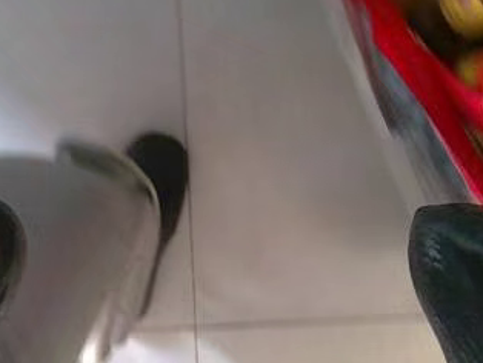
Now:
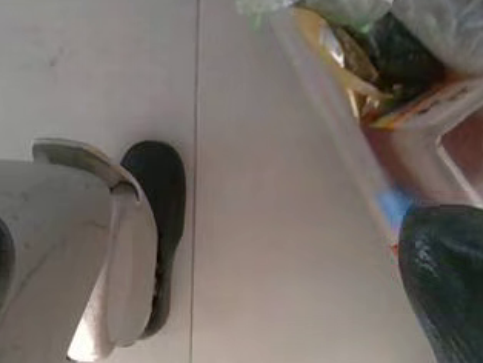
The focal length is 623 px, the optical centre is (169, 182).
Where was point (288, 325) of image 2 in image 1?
[280, 114]
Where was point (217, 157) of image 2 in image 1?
out of view
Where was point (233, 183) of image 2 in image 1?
out of view
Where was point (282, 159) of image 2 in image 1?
out of view
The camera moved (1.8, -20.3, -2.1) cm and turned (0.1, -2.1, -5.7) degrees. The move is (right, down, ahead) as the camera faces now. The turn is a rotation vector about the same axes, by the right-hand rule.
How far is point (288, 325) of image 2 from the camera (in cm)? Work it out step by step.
Match in image 1: (280, 114)
Lens distortion: small
Corrected for the turn = (280, 114) rotated by (-0.1, 2.1, 5.7) degrees = (310, 127)
Parallax in y = 127 − 325 = -198 px
Pixels from centre = 127 − 182 = -55 px
Depth = (focal length × move down − pixels from centre × move ahead) ÷ parallax = (623 × (-20.3) − (-55) × (-2.1)) ÷ (-198) = (-12646.9 − 115.5) ÷ (-198) = -12762.4 ÷ (-198) = 64.5 cm
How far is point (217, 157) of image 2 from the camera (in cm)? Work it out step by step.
Match in image 1: out of view, so can't triangulate
Depth by eye ≈ 63.0 cm
